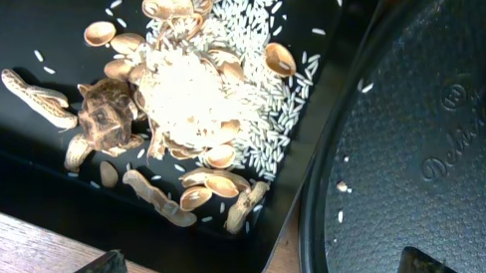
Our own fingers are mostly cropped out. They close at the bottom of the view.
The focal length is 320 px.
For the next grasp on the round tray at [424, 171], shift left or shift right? Right
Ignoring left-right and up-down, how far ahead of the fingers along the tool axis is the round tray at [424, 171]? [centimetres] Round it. 9 cm
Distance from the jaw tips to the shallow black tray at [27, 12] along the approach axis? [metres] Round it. 0.13 m
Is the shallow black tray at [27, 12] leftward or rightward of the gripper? Left
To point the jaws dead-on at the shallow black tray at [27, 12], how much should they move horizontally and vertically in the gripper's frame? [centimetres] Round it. Left 13 cm / up 6 cm
